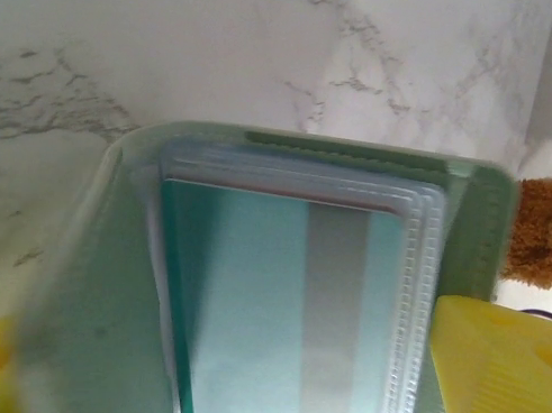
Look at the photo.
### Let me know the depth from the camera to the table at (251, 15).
12.1 centimetres

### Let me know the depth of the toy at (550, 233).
43.3 centimetres

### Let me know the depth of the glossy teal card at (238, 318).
10.5 centimetres

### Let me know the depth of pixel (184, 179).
9.1 centimetres

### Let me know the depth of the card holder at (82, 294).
8.0 centimetres

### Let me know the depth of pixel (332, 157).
8.4 centimetres

